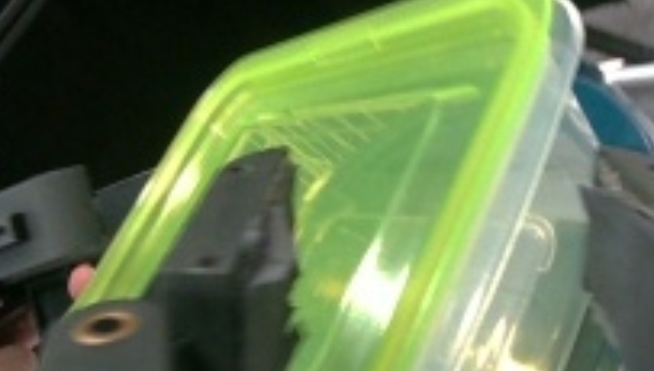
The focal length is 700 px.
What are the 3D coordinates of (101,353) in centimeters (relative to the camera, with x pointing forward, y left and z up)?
(7.0, 2.2, -1.6)

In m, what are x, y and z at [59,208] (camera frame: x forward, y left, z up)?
(0.209, 0.077, -0.006)

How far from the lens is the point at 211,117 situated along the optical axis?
0.234 metres

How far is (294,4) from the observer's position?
1487 mm

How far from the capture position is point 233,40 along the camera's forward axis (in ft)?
4.635

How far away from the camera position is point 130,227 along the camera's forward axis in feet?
0.762

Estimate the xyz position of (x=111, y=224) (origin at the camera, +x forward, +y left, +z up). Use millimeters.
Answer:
(247, 73, -13)

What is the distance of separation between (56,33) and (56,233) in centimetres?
111.3

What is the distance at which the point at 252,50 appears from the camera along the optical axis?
143.7cm

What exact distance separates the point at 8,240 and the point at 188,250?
144mm

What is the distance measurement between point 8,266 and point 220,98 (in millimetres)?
81

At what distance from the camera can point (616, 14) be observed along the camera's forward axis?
1.699 meters

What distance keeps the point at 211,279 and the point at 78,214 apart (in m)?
0.148

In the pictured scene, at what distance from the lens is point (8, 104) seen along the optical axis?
46.47 inches

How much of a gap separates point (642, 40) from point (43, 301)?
1.623 metres

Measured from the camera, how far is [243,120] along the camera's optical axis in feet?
0.756

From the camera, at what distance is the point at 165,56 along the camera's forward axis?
1334mm
